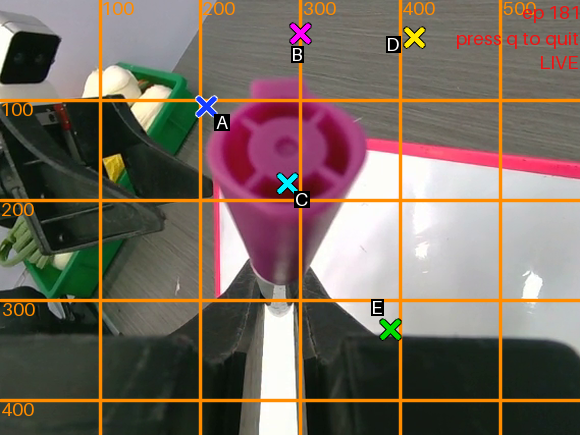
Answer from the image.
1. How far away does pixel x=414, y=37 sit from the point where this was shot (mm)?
I'd estimate 442 millimeters.
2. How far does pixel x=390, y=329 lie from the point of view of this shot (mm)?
237 millimeters.
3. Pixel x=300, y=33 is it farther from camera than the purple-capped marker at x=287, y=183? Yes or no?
yes
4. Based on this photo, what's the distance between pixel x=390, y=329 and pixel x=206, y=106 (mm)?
roughly 487 millimeters
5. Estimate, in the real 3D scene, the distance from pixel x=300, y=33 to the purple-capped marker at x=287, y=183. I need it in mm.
Just about 565 millimeters.
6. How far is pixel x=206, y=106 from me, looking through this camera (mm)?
That's 617 millimeters.
